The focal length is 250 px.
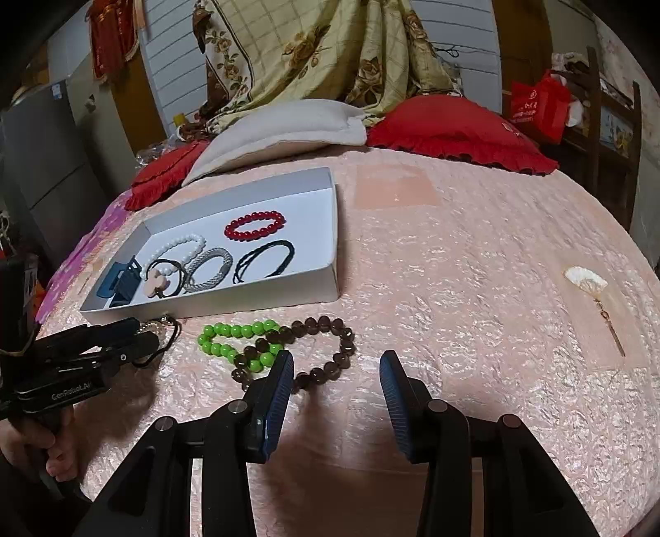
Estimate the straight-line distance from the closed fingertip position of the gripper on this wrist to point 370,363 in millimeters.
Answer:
31

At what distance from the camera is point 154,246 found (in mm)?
330

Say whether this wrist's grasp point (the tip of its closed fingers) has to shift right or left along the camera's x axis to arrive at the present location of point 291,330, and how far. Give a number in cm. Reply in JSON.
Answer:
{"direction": "left", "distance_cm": 2.9}

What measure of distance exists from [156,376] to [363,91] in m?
1.06

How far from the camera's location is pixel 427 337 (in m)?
0.15

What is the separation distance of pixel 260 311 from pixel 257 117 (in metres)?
0.49

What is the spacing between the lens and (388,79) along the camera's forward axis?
70.4cm

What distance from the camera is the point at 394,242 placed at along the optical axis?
0.22 m

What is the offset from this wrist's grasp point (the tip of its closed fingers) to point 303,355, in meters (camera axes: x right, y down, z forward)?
(-0.020, 0.004, 0.034)

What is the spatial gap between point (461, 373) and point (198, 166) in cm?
61.8

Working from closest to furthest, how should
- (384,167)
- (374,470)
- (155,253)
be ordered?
(374,470), (155,253), (384,167)

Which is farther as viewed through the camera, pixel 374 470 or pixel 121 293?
pixel 121 293

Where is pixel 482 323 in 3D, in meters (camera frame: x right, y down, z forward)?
(0.104, 0.021, 0.153)

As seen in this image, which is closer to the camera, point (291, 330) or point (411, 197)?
point (291, 330)

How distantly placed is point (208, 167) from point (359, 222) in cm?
42.1

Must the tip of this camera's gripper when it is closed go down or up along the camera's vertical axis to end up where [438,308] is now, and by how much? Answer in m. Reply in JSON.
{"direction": "up", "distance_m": 0.026}

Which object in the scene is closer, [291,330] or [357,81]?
[291,330]

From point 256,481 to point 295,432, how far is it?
3.8 cm

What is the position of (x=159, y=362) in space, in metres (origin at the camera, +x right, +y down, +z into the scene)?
(-0.147, 0.059, 0.175)

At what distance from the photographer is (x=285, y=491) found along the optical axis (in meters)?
0.10

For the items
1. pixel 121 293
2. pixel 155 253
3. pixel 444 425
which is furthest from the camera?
pixel 155 253

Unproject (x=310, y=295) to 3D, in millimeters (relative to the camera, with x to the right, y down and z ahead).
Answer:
(-16, 2, 186)

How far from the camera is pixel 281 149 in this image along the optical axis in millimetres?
431

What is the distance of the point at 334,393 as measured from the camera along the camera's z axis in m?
0.14

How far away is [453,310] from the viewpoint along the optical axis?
6.46 inches

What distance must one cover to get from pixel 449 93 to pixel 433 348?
110.8 cm

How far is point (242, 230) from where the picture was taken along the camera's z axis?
288 mm
